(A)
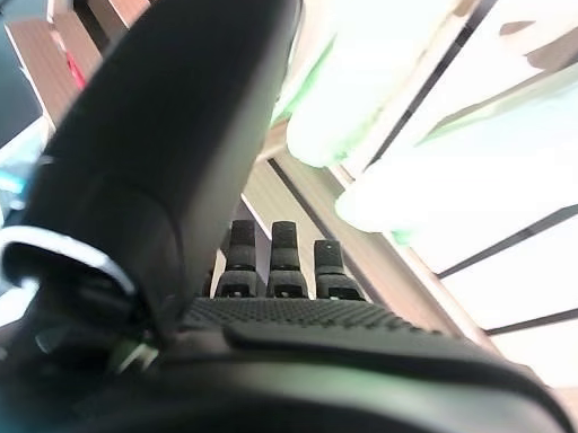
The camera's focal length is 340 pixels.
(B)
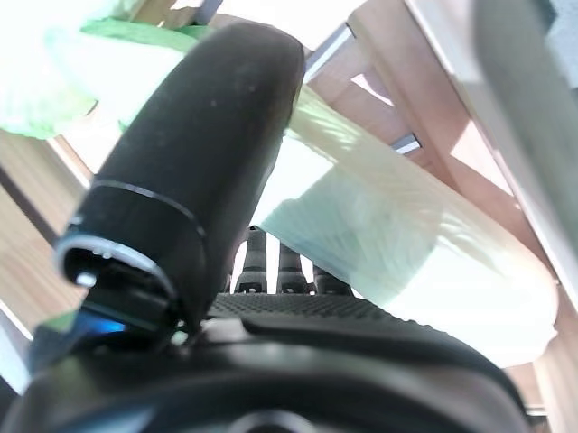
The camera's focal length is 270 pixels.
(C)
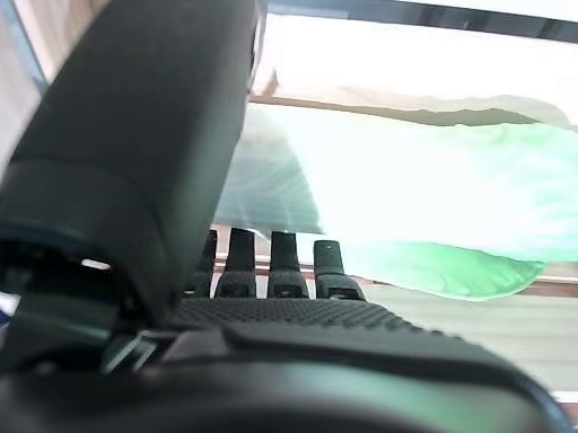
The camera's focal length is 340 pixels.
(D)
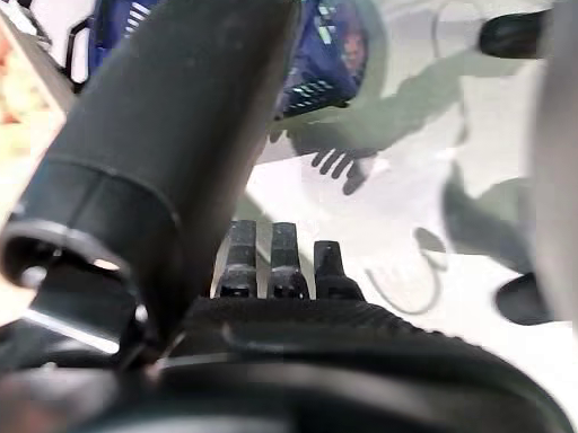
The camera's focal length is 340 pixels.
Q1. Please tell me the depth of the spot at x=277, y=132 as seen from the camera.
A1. About 77.0 cm.

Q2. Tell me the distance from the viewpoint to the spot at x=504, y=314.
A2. About 55.8 cm.

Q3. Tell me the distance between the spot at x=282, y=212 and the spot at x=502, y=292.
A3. About 40.3 cm.

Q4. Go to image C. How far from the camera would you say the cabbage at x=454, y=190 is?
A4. About 17.3 cm.

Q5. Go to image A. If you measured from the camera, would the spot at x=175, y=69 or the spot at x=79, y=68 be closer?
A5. The spot at x=175, y=69.

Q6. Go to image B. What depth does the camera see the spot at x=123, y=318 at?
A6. About 4.9 cm.

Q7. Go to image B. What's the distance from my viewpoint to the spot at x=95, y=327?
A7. About 5.0 cm.

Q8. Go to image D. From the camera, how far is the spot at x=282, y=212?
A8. About 74.3 cm.

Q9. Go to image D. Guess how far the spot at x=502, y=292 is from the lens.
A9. About 56.2 cm.

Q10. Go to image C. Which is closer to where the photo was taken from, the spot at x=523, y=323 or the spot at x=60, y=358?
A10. The spot at x=60, y=358.

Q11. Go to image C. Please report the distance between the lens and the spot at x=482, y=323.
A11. About 23.4 cm.

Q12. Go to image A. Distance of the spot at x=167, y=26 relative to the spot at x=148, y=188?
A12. About 3.4 cm.

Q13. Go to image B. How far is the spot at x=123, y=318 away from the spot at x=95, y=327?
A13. About 0.6 cm.

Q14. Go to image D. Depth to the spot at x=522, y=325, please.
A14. About 54.8 cm.

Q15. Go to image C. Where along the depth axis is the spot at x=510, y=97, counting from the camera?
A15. About 20.7 cm.

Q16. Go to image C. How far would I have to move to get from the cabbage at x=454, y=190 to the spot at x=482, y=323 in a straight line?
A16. About 11.0 cm.

